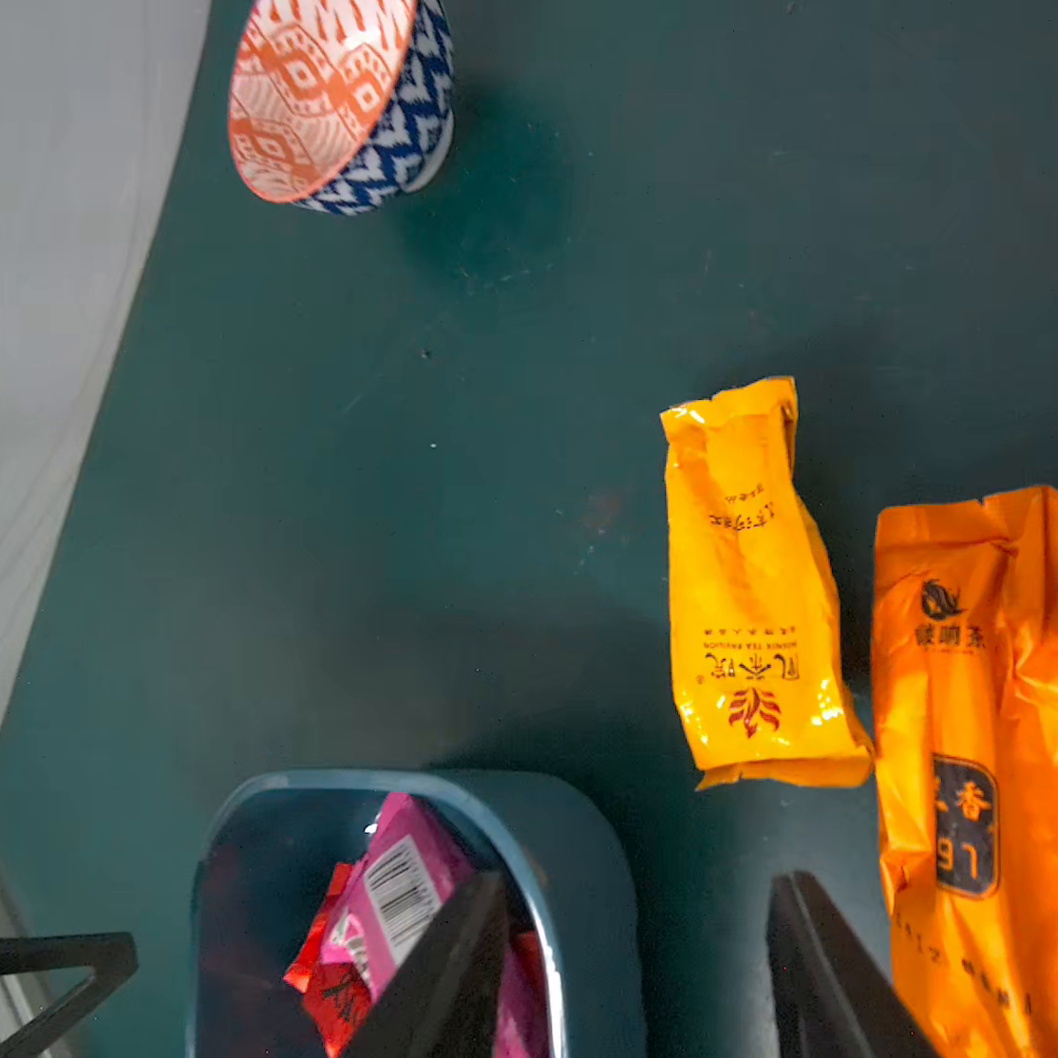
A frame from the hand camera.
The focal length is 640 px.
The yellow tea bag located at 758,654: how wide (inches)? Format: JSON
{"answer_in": 1.9}

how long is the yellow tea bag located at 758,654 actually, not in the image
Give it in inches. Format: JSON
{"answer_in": 4.2}

